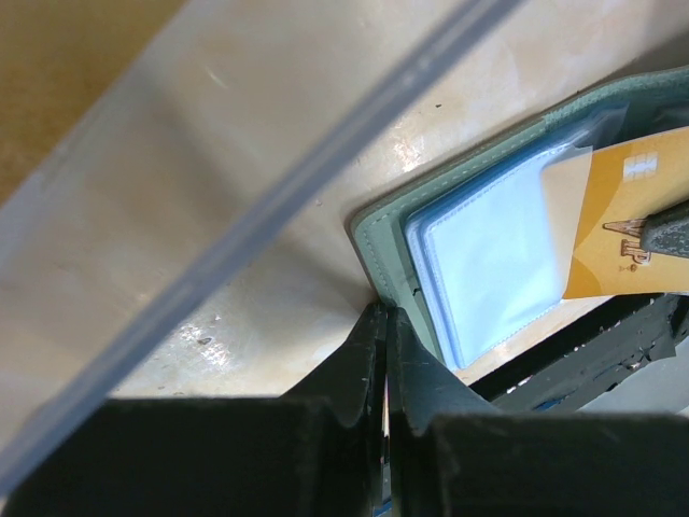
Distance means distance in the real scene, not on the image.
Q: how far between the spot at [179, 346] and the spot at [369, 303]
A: Roughly 6 cm.
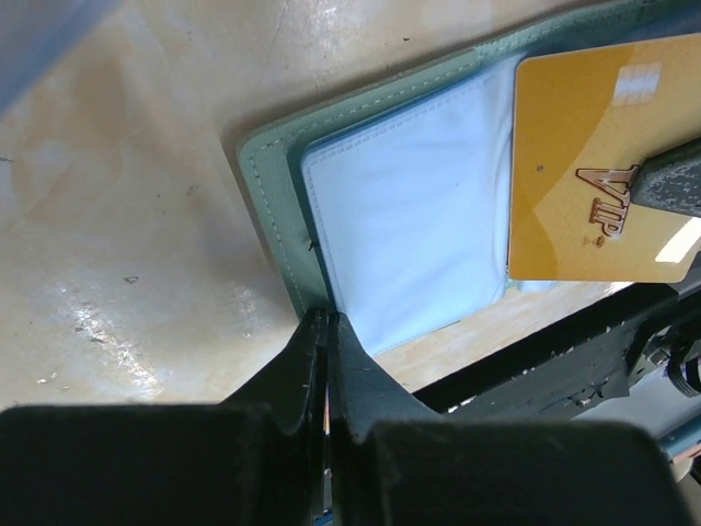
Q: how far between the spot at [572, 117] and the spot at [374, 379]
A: Roughly 8 cm.
